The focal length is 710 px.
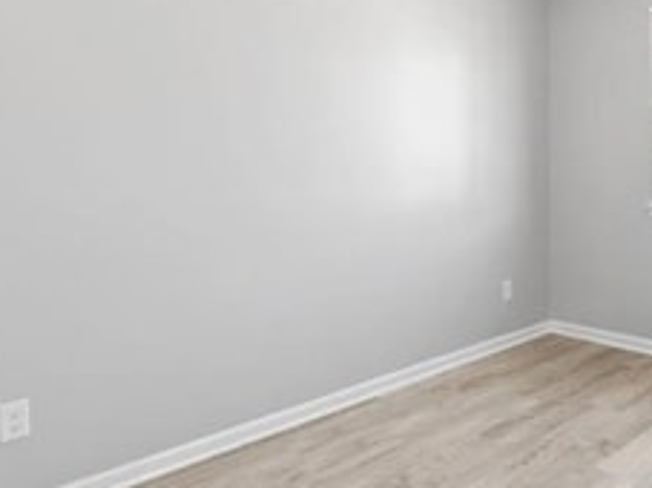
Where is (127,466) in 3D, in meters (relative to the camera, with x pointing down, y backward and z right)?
(0.78, -2.99, -0.65)

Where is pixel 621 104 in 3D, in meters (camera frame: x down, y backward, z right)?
(-0.84, -3.98, 1.80)

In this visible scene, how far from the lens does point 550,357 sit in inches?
160

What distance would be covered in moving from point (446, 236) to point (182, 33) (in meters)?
1.79

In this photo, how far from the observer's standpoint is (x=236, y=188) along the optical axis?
3.15 meters

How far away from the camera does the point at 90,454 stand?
2.92 metres

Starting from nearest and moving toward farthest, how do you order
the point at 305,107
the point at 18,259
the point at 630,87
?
the point at 18,259 → the point at 305,107 → the point at 630,87

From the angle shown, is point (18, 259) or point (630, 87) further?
point (630, 87)

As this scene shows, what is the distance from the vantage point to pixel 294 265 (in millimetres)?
3365

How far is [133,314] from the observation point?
295 cm

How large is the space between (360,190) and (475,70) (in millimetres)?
1089

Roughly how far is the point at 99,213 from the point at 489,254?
223 cm

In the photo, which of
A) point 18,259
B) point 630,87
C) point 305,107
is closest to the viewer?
point 18,259

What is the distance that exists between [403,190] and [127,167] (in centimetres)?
140

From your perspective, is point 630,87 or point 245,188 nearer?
point 245,188

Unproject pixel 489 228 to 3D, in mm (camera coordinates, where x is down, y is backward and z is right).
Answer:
(-101, -4189, 1002)

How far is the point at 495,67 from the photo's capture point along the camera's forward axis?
4.08 metres

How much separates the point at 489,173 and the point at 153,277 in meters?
2.04

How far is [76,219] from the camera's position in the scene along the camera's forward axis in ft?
9.21

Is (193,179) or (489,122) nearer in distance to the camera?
(193,179)

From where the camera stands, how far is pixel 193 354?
3.11 meters

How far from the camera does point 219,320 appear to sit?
3164mm

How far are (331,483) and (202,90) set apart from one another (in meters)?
1.59
